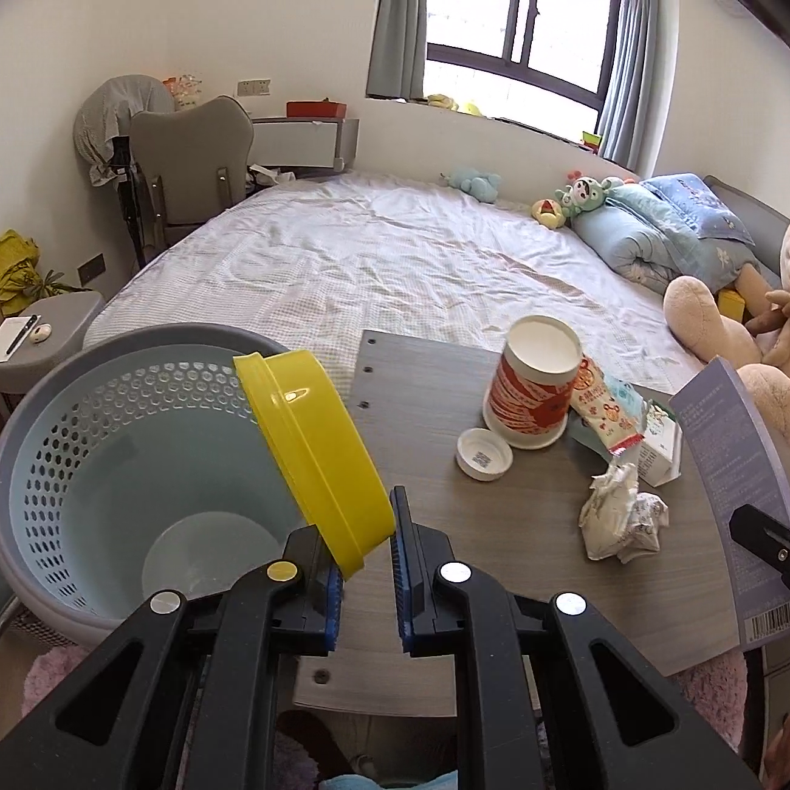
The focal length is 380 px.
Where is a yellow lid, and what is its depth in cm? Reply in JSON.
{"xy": [316, 450], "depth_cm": 8.2}
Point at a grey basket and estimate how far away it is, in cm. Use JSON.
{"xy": [61, 389], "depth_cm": 23.7}
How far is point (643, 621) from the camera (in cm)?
17.3
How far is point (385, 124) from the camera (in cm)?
133.4
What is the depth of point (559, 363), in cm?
21.1
